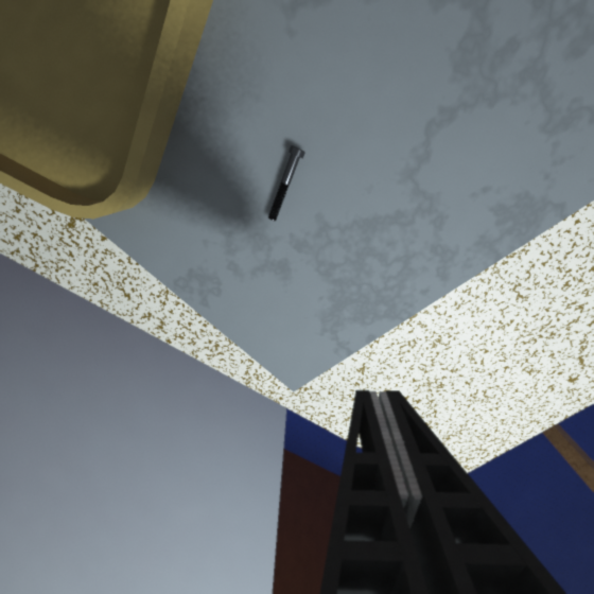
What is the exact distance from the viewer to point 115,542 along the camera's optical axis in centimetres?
37.5

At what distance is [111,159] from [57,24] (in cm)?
6.0

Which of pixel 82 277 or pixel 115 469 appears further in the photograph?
pixel 115 469

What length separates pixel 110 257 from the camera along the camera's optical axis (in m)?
0.194

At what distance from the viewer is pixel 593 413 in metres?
1.417

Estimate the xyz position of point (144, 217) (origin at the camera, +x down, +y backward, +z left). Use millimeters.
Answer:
(-52, -180, 100)

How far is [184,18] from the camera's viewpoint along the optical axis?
0.390 feet

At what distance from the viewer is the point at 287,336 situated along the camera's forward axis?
0.723 feet

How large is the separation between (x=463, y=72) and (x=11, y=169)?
25.3cm

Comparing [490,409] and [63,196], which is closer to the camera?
[63,196]

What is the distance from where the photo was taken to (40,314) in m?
0.538

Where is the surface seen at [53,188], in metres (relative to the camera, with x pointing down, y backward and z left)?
(-0.065, -0.163, 0.145)

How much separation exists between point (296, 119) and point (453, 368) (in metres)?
0.221

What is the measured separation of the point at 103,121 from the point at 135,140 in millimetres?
33

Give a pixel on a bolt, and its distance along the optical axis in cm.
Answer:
(285, 180), 16.0 cm

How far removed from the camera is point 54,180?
0.553ft

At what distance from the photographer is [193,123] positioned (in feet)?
0.509

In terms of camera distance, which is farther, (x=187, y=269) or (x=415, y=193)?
(x=187, y=269)
